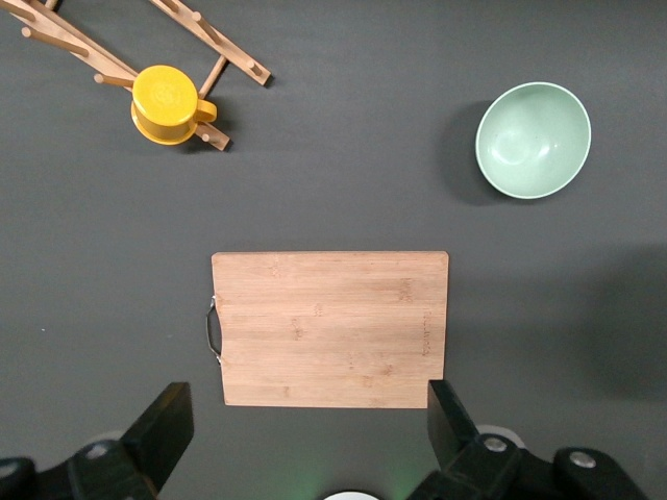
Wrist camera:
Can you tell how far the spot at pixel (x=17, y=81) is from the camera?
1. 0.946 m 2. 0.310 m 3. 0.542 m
3

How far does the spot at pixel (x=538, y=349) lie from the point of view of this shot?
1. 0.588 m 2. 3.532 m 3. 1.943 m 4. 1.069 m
1

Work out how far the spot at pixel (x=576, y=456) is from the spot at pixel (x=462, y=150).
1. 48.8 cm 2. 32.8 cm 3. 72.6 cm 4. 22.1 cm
1

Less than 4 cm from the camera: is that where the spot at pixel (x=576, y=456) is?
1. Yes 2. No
2

